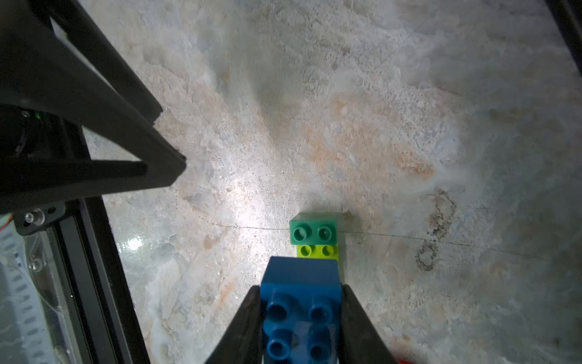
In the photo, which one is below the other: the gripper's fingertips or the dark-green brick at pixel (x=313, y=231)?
The gripper's fingertips.
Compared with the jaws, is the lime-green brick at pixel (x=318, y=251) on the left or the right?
Right.
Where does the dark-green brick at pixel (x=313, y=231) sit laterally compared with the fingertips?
0.4 in to the right.
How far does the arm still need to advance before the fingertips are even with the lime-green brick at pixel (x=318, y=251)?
1.9 in.
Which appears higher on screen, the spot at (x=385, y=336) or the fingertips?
The fingertips.
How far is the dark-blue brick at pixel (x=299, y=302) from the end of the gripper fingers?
0.5 in.
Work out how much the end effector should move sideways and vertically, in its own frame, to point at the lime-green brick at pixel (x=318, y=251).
0.6 in to the right, then 0.8 in down.
